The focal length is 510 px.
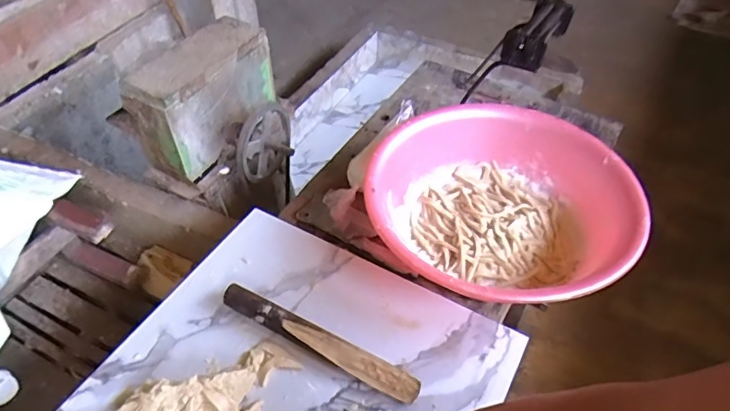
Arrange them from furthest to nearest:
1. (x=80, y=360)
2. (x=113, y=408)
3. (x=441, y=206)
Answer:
(x=80, y=360), (x=441, y=206), (x=113, y=408)

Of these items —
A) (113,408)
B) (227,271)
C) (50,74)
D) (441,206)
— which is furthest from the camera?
(50,74)

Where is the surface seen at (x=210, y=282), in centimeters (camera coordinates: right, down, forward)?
(-24.0, 12.0, 78.4)

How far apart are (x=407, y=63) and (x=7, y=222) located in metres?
2.074

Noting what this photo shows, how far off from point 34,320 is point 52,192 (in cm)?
31.5

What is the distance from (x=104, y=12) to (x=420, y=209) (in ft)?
5.066

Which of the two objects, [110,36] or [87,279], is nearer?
[87,279]

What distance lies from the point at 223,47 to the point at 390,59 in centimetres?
166.8

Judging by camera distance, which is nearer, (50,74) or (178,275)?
(178,275)

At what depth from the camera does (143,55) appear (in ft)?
6.247

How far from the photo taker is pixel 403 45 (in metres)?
2.610

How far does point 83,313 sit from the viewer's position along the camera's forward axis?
1.200 m

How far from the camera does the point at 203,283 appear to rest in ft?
2.566

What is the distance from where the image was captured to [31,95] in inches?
61.22

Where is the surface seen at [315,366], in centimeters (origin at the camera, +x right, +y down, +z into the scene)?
(-6.8, 22.0, 69.1)

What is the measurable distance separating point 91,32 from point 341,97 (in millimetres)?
1090

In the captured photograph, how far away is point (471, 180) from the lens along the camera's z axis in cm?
93.4

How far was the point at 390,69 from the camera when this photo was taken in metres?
2.715

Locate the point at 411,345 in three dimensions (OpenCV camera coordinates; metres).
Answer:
(0.065, 0.197, 0.710)

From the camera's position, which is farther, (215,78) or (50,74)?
(50,74)

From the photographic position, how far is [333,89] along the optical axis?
7.816 ft

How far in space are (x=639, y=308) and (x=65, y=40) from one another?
2134 mm

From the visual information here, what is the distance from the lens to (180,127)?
1.085 meters
